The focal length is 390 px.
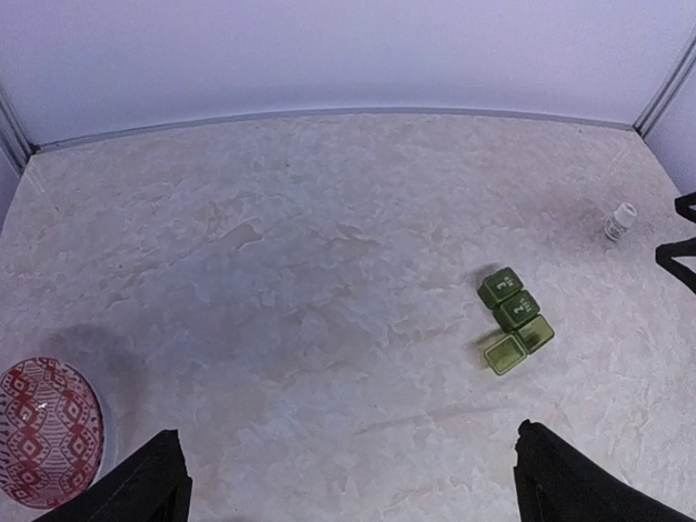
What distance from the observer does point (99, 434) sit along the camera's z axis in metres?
0.22

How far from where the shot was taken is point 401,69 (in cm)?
51.5

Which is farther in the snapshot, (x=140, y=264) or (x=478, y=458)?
(x=140, y=264)

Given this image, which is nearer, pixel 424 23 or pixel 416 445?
pixel 416 445

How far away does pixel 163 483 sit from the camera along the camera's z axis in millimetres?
80

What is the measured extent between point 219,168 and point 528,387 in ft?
1.37

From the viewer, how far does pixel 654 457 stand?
0.30m

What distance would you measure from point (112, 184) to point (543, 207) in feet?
1.81

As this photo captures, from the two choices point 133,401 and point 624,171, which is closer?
point 133,401

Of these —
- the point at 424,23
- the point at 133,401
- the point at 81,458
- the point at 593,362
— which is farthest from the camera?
the point at 424,23

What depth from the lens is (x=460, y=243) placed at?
16.72 inches

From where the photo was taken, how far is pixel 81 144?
0.45 m

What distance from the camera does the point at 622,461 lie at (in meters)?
0.30

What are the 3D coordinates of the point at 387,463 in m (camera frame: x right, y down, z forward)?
(0.033, 0.168, 0.296)

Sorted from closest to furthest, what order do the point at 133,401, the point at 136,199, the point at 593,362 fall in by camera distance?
the point at 133,401 → the point at 593,362 → the point at 136,199

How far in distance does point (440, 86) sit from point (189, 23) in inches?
14.61

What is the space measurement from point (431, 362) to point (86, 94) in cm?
55.2

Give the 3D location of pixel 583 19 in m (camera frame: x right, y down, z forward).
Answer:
(0.368, -0.377, 0.455)

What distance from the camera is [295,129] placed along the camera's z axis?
1.624ft

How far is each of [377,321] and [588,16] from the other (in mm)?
567

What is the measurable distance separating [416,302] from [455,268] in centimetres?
6.3

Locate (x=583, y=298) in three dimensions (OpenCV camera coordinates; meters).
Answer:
(0.277, 0.044, 0.405)

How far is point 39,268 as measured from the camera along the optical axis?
34.9 cm
